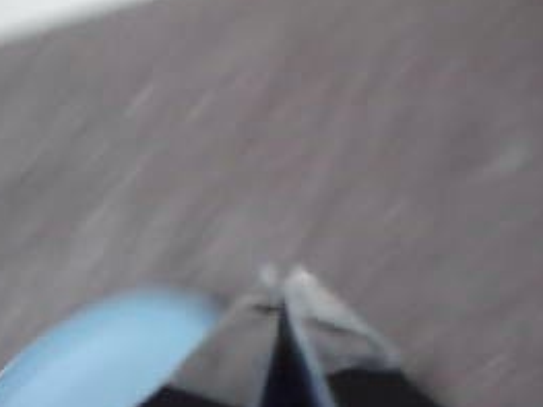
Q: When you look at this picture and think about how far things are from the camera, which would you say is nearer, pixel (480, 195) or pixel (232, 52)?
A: pixel (480, 195)
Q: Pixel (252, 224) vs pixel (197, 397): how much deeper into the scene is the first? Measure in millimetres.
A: about 499 mm
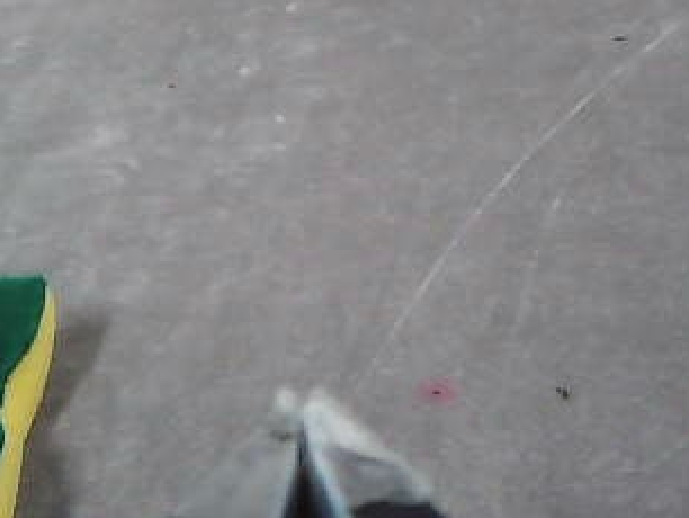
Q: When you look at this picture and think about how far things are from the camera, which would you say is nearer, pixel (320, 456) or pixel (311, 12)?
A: pixel (320, 456)
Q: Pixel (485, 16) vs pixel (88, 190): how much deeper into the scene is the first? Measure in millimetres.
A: about 99 mm
